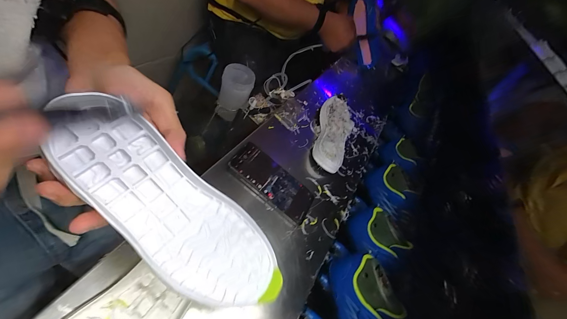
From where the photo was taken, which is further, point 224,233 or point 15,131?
point 224,233

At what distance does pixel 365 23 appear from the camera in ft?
2.558

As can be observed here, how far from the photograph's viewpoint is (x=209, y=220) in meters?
0.234

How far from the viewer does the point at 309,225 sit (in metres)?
0.433

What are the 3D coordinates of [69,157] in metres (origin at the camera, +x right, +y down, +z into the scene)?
(-0.164, -0.002, 0.188)

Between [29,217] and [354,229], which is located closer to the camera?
[29,217]

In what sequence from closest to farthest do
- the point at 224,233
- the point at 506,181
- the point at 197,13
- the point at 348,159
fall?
the point at 224,233, the point at 348,159, the point at 506,181, the point at 197,13

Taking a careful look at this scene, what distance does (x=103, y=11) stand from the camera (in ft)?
0.968

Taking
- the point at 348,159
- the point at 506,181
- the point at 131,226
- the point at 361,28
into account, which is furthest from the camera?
the point at 361,28

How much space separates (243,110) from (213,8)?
43.8 cm

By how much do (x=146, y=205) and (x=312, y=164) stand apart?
0.361m

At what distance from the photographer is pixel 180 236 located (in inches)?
8.41

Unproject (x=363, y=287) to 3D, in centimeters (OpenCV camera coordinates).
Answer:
(12.8, 20.7, 39.4)

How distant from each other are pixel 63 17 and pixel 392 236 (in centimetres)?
57.4

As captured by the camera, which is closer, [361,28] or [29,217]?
[29,217]

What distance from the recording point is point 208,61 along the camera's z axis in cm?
87.3

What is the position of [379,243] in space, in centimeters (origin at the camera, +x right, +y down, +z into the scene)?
(18.3, 15.9, 46.6)

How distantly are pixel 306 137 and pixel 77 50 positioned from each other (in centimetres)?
39.3

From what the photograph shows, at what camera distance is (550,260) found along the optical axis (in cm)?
60.5

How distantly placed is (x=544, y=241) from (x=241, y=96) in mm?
815

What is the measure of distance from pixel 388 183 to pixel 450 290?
293 millimetres

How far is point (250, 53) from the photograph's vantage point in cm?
73.7

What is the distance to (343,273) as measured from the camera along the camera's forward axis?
42.2cm
